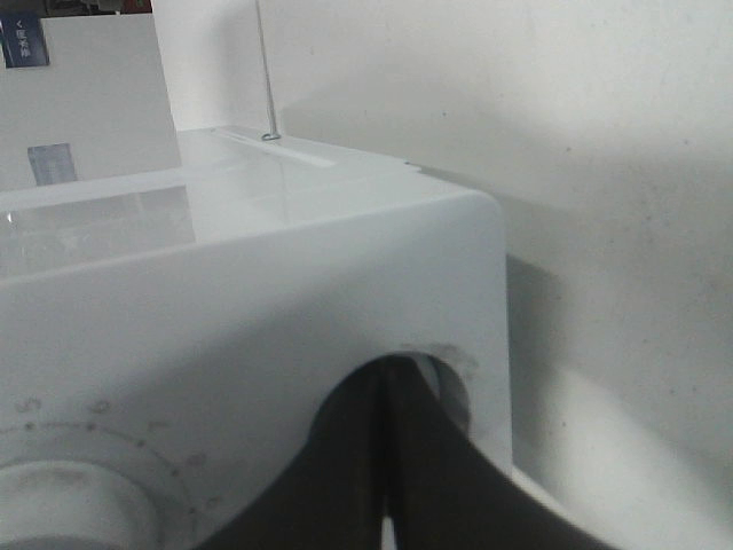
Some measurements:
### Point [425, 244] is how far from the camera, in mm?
106 millimetres

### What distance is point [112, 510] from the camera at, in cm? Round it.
8 centimetres

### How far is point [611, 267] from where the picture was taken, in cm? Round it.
11 centimetres

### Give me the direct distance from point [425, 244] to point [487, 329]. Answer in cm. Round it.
2 centimetres

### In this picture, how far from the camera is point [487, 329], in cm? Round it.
11 centimetres

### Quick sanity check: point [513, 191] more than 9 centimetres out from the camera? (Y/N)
Y

